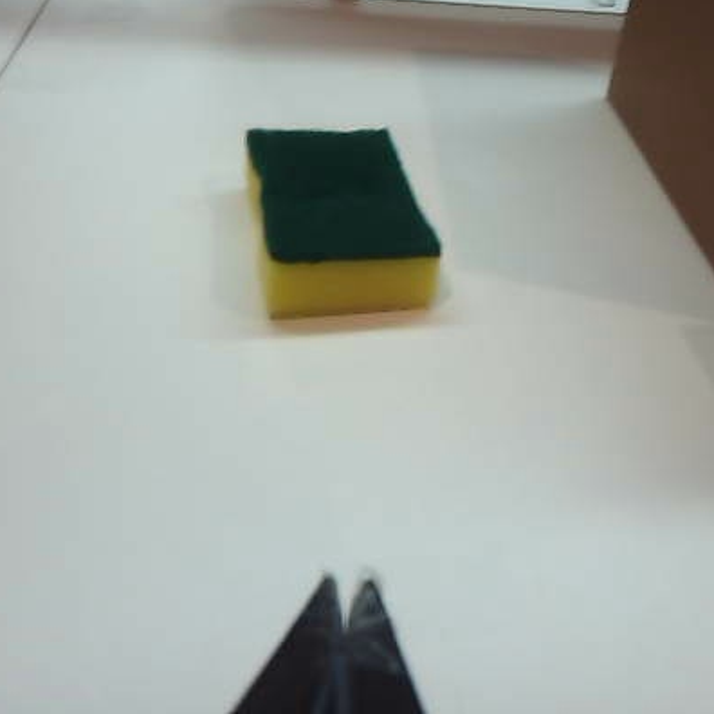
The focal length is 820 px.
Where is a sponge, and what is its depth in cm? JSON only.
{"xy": [348, 240], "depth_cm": 32.3}
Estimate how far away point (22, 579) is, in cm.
22.7
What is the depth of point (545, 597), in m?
0.240
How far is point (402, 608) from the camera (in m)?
0.233
